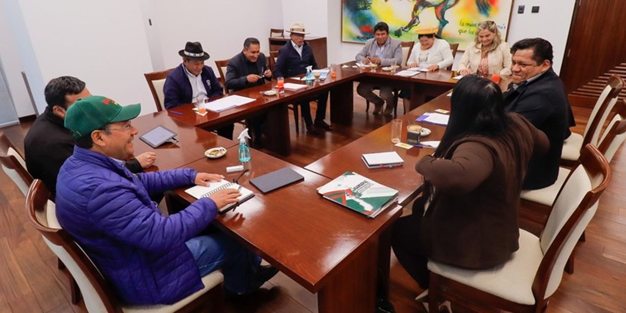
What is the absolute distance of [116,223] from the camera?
1.08 meters

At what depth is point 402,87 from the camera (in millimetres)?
3832

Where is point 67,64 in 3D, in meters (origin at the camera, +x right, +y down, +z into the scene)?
(-2.59, -0.97, 3.72)

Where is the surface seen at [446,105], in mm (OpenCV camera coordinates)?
(1023, -389, 2707)

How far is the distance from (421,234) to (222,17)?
20.4 ft

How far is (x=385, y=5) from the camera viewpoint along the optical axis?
587 centimetres

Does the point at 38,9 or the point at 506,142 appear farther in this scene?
the point at 38,9

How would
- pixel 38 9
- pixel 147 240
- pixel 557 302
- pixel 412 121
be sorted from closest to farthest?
pixel 147 240 < pixel 557 302 < pixel 412 121 < pixel 38 9

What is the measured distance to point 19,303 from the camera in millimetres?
1890

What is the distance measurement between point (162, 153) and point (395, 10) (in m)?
4.99

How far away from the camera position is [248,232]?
126cm

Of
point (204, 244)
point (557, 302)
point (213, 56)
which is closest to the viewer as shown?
point (204, 244)

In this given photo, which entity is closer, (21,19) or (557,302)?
(557,302)

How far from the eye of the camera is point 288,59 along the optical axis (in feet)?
13.4

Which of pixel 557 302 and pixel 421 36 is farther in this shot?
pixel 421 36

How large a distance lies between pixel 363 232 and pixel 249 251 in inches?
25.7

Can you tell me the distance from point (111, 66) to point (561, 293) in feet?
14.9

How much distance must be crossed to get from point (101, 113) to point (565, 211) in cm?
162

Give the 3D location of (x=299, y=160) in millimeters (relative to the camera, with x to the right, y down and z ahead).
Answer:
(-135, 39, 3425)

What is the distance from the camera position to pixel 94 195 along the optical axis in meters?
1.06

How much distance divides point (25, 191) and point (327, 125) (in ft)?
10.2

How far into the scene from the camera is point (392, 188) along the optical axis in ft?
4.89

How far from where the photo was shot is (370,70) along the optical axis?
4.08 meters
